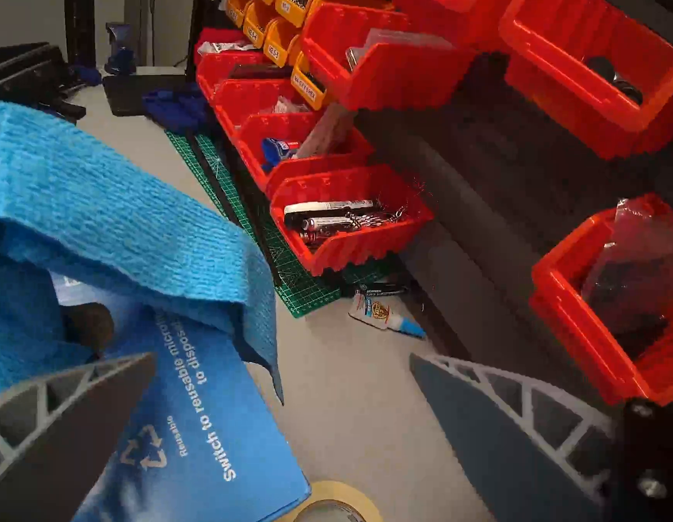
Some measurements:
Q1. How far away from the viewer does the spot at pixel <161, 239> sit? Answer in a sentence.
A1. Measured from the camera, the spot at pixel <161, 239> is 105mm away.

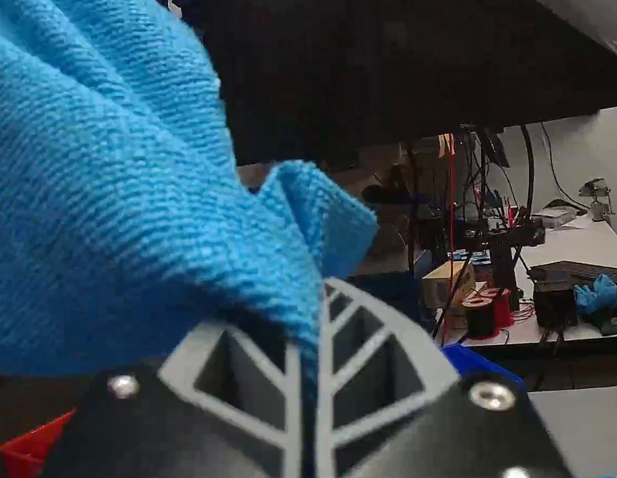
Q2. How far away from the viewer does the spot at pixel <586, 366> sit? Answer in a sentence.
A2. Measured from the camera, the spot at pixel <586, 366> is 886mm away.

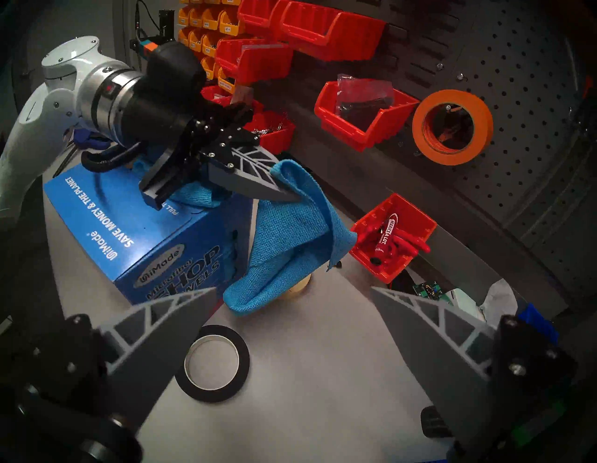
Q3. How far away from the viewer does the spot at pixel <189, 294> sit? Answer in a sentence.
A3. Measured from the camera, the spot at pixel <189, 294> is 93mm away.

